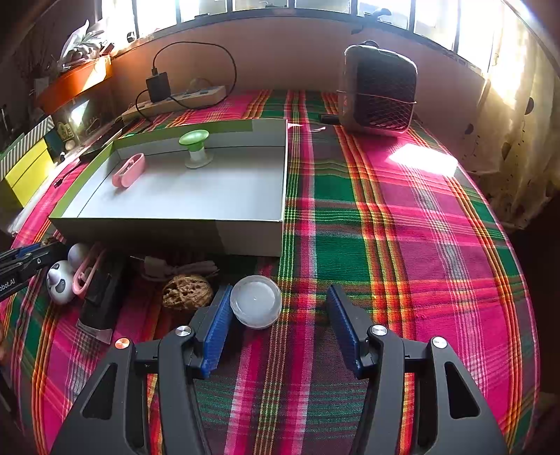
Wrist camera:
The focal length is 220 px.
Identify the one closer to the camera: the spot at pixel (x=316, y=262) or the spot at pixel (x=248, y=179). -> The spot at pixel (x=316, y=262), I think.
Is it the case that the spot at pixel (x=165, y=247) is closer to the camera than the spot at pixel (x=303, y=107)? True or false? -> true
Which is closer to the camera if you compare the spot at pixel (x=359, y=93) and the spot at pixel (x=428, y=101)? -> The spot at pixel (x=359, y=93) is closer to the camera.
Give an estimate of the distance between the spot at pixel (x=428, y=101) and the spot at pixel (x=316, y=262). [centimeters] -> It's about 55.7 cm.
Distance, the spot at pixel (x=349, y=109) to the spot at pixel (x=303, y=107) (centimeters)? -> My estimate is 12.9 cm.
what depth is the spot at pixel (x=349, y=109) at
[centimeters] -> Depth: 23.9 cm.
